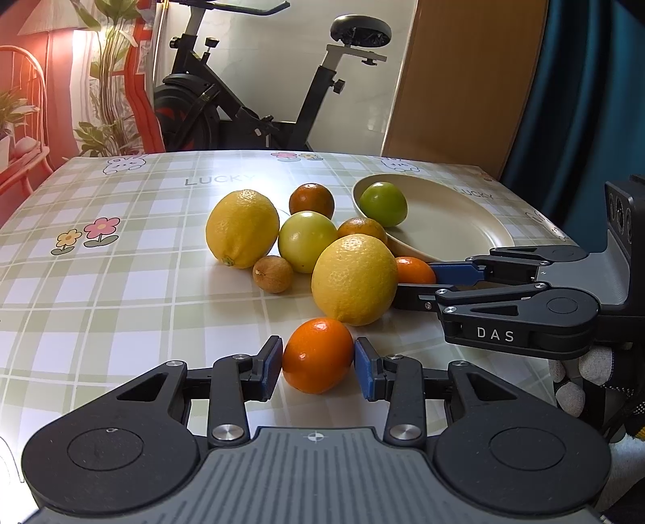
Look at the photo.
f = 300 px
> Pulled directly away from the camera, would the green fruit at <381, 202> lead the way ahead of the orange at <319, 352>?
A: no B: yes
B
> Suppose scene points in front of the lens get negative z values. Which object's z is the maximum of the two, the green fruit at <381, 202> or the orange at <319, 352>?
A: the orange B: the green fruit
A
